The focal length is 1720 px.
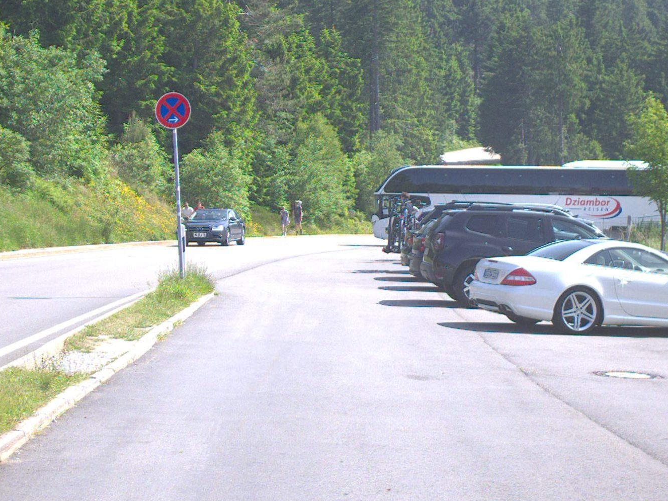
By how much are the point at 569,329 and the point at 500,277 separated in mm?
1208

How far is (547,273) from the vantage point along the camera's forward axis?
76.2 feet

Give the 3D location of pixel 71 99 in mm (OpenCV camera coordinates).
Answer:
(-10967, -6271, 71697)

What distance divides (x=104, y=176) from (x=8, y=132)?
11743 millimetres

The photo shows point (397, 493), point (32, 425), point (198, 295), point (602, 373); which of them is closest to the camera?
point (397, 493)

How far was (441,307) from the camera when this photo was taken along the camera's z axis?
27.2m

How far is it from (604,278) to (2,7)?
5935cm

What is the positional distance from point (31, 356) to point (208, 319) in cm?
652

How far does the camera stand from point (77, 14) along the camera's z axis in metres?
78.4

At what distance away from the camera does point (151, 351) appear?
18.3 metres

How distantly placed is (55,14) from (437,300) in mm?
52664

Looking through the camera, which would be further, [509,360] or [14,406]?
[509,360]

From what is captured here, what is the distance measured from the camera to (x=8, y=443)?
10.6 metres

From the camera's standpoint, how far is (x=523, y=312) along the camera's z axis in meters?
23.3

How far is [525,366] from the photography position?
17999 millimetres

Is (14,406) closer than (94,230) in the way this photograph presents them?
Yes

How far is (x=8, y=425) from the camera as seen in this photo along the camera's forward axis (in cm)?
1115

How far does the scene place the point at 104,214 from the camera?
232 ft

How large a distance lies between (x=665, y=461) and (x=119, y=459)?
3460mm

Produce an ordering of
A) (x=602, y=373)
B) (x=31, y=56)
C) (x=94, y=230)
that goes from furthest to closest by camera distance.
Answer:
(x=31, y=56) > (x=94, y=230) > (x=602, y=373)

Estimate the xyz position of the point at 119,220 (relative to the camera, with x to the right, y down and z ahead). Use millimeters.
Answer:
(-8676, -1200, 69483)

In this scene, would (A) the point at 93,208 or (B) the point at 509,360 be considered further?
(A) the point at 93,208

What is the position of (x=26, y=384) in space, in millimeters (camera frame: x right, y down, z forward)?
(-2490, 1078, 13927)
